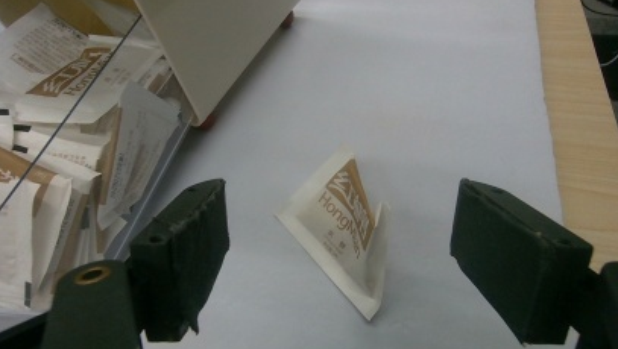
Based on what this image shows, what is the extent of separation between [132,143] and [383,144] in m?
0.127

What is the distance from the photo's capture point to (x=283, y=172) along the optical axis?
0.184 metres

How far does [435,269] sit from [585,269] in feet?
0.262

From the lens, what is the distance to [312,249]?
0.506ft

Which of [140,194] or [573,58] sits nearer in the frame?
[140,194]

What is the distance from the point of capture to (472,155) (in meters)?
0.174

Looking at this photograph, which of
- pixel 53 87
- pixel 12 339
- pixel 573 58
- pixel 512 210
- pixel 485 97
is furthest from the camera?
pixel 573 58

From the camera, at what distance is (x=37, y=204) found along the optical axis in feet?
0.407

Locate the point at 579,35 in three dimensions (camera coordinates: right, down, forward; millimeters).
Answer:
(205, -105, 249)

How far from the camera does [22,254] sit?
4.88 inches

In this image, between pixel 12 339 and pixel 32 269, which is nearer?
pixel 12 339

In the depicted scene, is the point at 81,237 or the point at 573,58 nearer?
the point at 81,237

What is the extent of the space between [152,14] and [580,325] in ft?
0.575

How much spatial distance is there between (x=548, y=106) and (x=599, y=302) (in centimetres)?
19.1

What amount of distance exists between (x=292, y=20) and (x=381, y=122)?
0.137 metres

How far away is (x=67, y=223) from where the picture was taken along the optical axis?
0.434ft

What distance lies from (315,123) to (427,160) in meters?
0.069

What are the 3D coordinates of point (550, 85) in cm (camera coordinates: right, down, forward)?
(16.2, -6.0, 22.0)

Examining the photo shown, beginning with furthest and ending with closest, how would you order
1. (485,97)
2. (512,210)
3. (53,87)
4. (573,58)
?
(573,58)
(485,97)
(53,87)
(512,210)

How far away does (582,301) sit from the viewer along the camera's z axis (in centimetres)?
6.6

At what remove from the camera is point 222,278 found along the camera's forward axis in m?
0.152

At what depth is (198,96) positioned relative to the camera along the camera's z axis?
181 millimetres

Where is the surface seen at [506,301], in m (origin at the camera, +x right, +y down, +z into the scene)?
(0.046, 0.029, 0.076)
